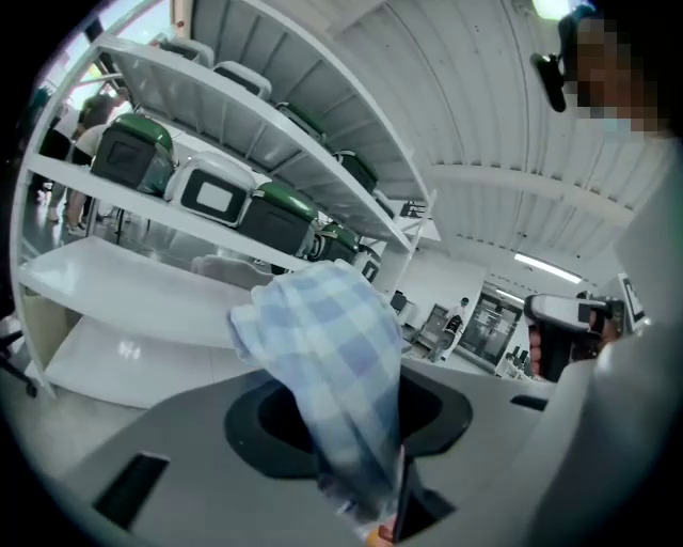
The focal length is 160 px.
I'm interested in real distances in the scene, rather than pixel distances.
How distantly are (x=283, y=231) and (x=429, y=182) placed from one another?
91.35 inches

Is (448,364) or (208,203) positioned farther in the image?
(448,364)

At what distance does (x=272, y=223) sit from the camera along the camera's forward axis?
1.906 feet

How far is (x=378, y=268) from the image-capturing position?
1.240 m

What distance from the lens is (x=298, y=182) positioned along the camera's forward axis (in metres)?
0.880

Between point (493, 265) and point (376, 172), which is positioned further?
point (493, 265)

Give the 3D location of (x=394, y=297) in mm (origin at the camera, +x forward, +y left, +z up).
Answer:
(4224, -1366, -601)

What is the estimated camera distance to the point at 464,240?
3.061 m

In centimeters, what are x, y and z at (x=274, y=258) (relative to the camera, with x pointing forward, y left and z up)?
(54.4, 24.5, 6.2)

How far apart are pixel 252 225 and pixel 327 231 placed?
37.6cm

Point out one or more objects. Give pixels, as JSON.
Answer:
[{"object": "cloth", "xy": [333, 363]}]

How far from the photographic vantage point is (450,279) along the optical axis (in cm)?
406.1

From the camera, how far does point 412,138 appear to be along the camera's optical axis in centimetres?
145.8

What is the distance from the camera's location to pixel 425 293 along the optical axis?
441.8 cm

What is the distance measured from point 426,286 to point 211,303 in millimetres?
4882

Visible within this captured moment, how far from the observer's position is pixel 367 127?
2.313ft

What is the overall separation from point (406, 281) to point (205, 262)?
16.004 feet
